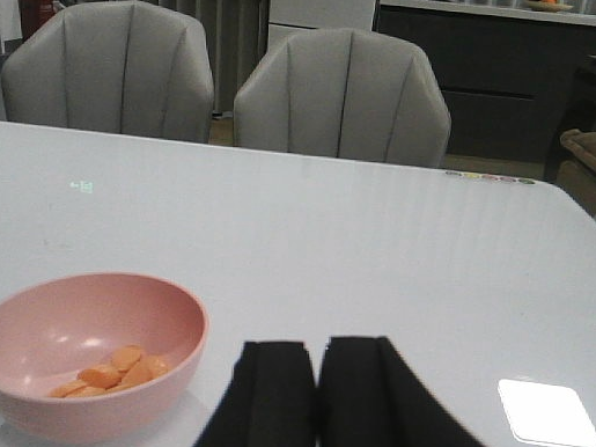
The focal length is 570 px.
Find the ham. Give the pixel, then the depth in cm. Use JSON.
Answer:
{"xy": [110, 372], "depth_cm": 37.1}

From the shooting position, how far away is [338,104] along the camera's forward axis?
1271mm

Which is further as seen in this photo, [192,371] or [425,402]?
[192,371]

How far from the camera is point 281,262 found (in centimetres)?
56.7

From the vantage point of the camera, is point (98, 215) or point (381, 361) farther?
point (98, 215)

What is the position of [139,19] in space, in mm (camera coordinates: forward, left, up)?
(1309, 360, 464)

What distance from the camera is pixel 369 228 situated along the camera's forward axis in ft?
2.164

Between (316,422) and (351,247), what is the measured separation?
0.519 m

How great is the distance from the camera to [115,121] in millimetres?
1336

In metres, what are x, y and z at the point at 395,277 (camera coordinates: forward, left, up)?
(0.558, -0.096, -0.053)

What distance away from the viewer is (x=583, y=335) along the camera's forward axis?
0.493 meters

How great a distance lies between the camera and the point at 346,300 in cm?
51.1

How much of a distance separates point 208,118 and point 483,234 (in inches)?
29.12

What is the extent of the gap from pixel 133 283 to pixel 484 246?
1.306 feet

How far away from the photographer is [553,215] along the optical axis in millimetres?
739

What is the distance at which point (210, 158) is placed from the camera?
83.9cm

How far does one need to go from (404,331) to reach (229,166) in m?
0.424

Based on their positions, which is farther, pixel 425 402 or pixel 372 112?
pixel 372 112
